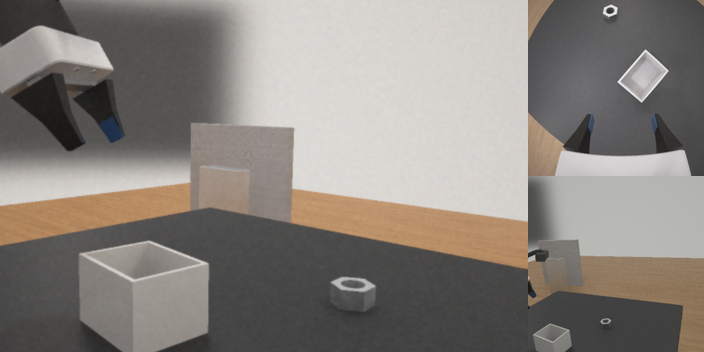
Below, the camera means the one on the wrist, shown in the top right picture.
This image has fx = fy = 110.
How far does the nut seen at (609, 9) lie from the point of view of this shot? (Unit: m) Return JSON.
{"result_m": 0.26}
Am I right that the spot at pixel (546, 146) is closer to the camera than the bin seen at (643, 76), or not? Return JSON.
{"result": false}
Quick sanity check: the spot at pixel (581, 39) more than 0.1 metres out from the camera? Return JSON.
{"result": true}
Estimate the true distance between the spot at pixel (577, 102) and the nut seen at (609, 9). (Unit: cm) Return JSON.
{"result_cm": 29}
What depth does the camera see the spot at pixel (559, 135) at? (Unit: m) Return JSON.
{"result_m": 0.34}
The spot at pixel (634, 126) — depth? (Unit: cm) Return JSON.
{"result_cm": 31}
